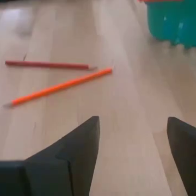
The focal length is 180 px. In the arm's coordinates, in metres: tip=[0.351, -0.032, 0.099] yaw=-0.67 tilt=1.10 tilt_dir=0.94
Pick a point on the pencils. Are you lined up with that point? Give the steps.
Pencils: at (57, 87)
Going straight down, the gripper lands at: (136, 182)
Offset right in the picture ≈ -0.115 m
Offset up in the picture ≈ 0.141 m
Picture right, in the arm's axes = (cos(yaw), sin(yaw)) = (cos(-0.67), sin(-0.67)) = (0.784, -0.621)
Picture up, in the arm's axes = (-sin(yaw), cos(yaw)) = (0.621, 0.784)
Move = offset right × picture right + offset up × picture up = -0.115 × (0.784, -0.621) + 0.141 × (0.621, 0.784) = (-0.003, 0.182) m
New position = tip + move = (0.351, -0.032) + (-0.003, 0.182) = (0.348, 0.150) m
Length of the move = √((-0.003)² + 0.182²) = 0.182 m
Lined up (within 0.02 m)? 0.182 ≥ 0.02, so no
